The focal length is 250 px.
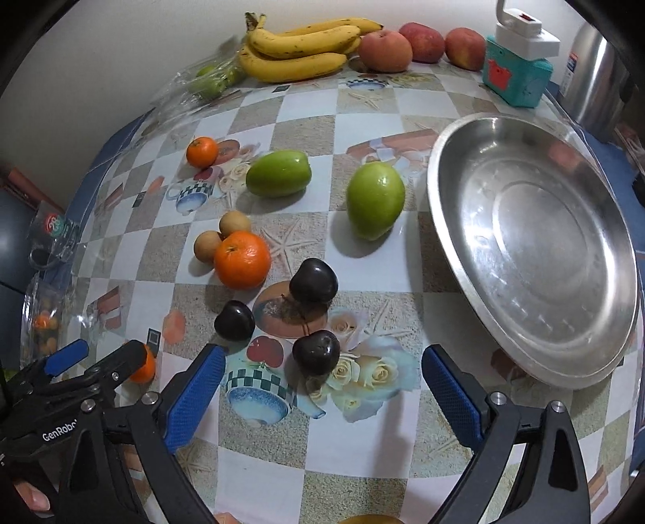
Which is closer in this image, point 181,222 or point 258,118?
point 181,222

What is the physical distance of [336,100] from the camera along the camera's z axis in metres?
0.23

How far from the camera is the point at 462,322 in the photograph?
0.454 feet

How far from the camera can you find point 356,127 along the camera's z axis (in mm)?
208

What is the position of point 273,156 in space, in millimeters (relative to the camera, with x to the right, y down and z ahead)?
(-37, -94, 174)

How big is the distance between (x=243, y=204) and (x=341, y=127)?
0.401 feet

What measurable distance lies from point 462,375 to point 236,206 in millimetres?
210

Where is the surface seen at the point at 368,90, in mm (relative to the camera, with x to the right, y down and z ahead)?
(56, -221, 228)

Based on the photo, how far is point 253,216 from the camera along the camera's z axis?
0.20 m

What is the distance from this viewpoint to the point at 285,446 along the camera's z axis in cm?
13.4

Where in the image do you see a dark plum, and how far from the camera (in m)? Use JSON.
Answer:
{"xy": [315, 353], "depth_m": 0.132}

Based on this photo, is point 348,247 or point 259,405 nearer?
point 259,405

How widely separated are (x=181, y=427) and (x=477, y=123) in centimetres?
27.6

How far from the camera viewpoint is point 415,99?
211mm

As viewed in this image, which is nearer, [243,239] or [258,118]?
[243,239]

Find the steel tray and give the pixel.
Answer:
[536,355]

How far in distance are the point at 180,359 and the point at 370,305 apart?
15.4 centimetres

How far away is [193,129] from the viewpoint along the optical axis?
278 mm

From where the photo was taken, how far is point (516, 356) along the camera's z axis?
9.5cm
